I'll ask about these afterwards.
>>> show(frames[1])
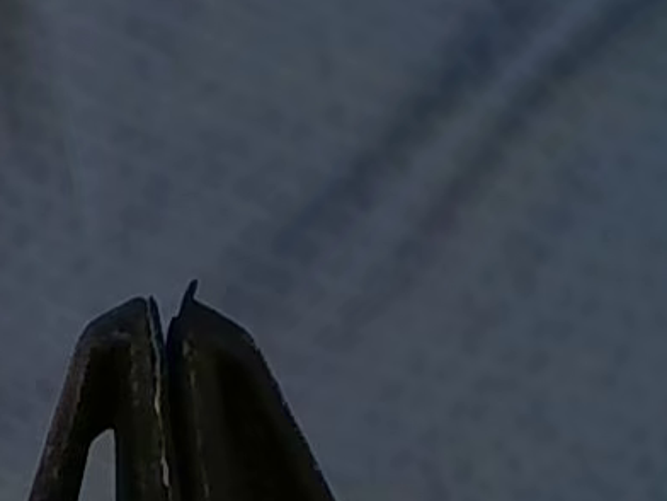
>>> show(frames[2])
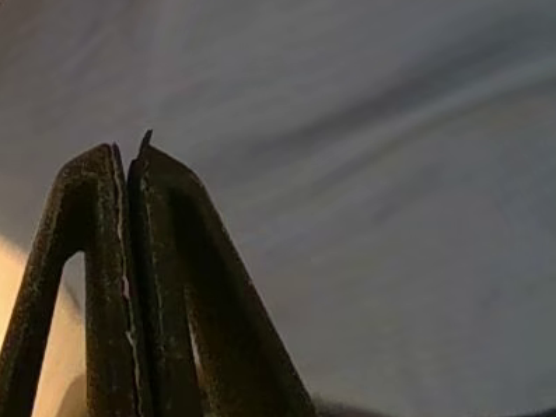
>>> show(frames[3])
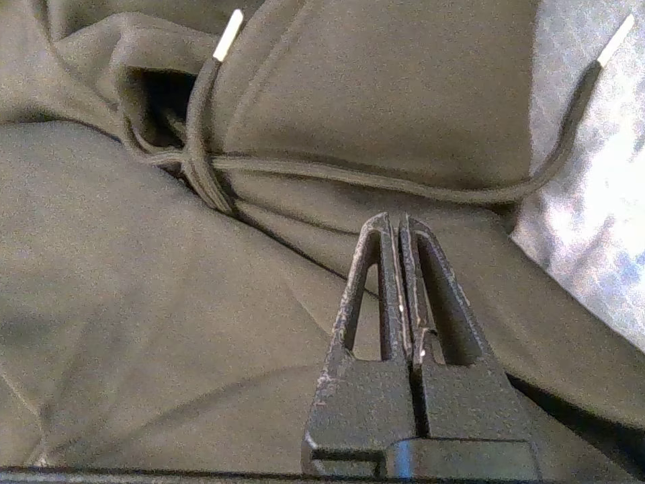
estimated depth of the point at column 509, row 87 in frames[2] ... 33.0 cm
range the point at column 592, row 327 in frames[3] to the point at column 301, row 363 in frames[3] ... 11.3 cm
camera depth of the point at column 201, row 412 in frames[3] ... 20.3 cm
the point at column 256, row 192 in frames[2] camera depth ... 34.2 cm
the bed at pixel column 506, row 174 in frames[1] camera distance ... 25.0 cm
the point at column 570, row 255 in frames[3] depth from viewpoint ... 16.0 cm
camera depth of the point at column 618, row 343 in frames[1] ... 25.7 cm
